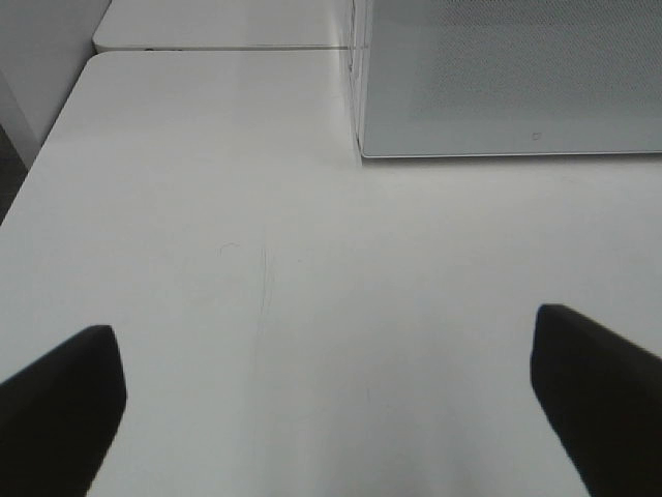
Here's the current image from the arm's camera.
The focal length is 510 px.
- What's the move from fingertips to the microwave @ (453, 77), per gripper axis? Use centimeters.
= right 11.6, up 3.4, forward 37.2
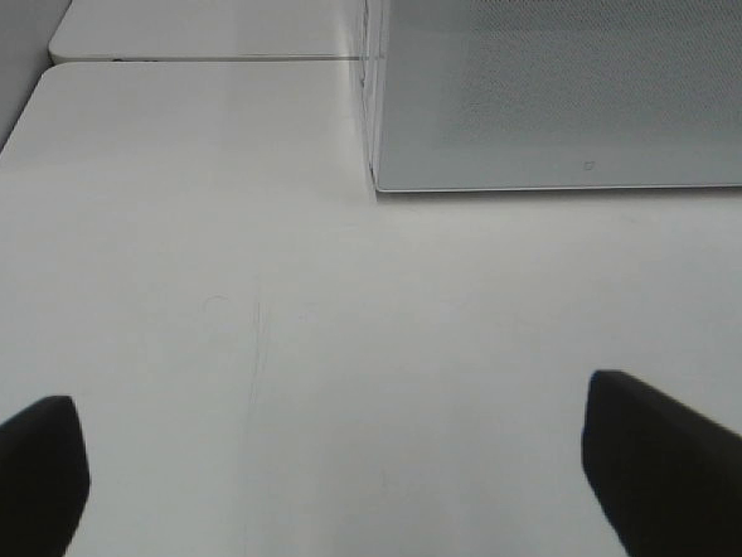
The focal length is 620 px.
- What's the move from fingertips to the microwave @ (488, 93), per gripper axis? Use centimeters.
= right 11.8, up 3.4, forward 37.6
